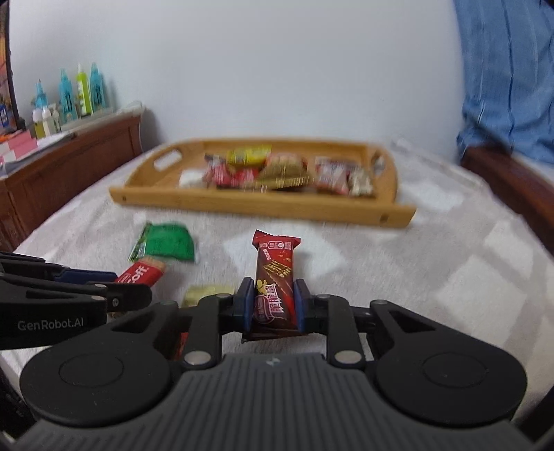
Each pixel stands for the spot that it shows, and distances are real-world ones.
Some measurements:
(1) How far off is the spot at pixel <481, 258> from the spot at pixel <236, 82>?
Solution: 68.7 centimeters.
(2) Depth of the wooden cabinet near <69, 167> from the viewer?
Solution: 44.6 centimeters.
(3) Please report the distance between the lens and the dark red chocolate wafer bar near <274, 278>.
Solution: 14.6 centimeters.
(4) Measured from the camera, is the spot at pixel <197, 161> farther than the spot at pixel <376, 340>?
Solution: Yep.
